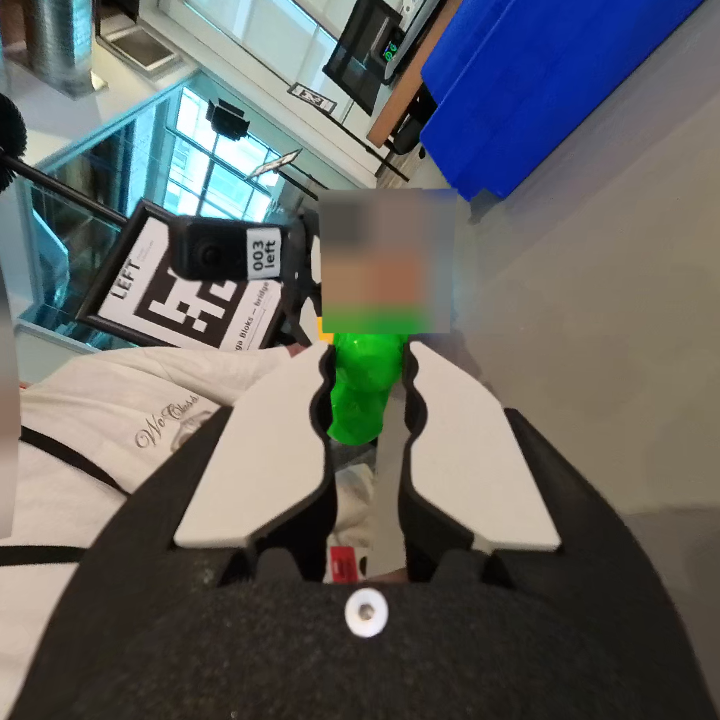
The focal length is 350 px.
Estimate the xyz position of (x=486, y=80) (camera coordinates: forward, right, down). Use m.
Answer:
(0.258, 0.093, -0.202)

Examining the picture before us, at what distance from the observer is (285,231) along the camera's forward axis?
0.290 meters

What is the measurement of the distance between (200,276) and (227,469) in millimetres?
218

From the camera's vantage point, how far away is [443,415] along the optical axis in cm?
9.0

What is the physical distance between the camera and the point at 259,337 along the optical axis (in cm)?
71.0

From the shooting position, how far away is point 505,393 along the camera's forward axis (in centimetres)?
22.4

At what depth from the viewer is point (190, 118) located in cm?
439.9

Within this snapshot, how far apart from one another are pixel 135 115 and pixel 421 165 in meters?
3.870

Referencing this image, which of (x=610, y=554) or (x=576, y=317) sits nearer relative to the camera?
(x=610, y=554)

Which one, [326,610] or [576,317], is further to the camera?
[576,317]

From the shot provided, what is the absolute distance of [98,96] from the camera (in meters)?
3.041

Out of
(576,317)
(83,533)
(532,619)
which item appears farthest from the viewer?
(83,533)

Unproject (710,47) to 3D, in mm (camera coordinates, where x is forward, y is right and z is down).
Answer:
(206, 208, -184)

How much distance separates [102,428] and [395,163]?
460.2 centimetres

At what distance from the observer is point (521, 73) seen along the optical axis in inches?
10.02

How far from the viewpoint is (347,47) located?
202.2 cm

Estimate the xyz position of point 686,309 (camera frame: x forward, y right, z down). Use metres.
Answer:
(0.154, 0.148, -0.022)

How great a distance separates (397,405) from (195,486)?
0.897ft

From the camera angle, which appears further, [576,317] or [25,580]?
[25,580]

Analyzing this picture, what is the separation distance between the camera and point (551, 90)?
262 millimetres

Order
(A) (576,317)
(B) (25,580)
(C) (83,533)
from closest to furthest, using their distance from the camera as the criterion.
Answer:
(A) (576,317) < (B) (25,580) < (C) (83,533)

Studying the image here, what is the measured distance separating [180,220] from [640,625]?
277mm

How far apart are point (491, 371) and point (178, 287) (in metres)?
0.609
